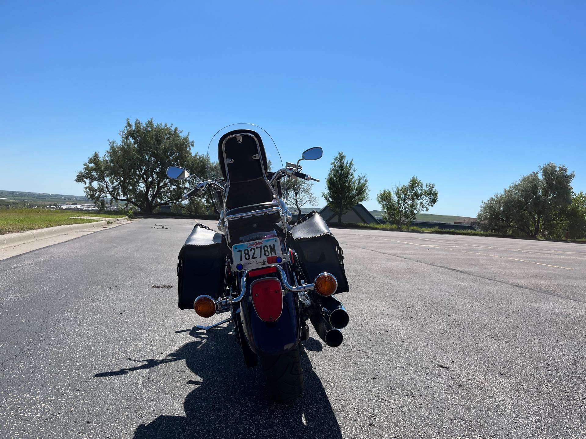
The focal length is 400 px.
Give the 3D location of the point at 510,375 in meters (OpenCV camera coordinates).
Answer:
(1.75, 1.25, 3.23)

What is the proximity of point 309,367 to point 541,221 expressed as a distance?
5388cm

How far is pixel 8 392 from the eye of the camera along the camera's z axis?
2707mm

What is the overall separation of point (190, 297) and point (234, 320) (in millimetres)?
469

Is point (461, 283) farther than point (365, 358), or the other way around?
point (461, 283)

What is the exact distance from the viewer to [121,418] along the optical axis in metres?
2.45

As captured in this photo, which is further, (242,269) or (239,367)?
(239,367)

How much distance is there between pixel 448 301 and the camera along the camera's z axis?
575cm

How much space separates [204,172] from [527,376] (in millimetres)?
3636

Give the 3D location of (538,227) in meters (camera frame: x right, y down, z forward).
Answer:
(28.40, 0.97, 46.59)

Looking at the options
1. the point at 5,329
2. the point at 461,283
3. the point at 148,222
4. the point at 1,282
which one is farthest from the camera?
the point at 148,222

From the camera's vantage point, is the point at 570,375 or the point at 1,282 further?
the point at 1,282

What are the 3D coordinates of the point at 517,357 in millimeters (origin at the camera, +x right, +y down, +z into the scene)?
(2034, 1247, 3641)

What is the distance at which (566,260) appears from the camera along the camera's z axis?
1229 centimetres

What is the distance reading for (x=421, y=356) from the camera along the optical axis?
141 inches

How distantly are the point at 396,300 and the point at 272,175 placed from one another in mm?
3104

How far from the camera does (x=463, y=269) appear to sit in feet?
29.3

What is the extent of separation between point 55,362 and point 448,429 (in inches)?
117

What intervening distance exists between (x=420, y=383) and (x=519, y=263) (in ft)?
29.2

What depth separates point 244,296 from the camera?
268cm

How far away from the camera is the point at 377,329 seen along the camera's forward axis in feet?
14.3

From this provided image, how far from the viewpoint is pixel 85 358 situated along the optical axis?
3.36 m

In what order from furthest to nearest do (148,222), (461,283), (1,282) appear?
(148,222) → (461,283) → (1,282)
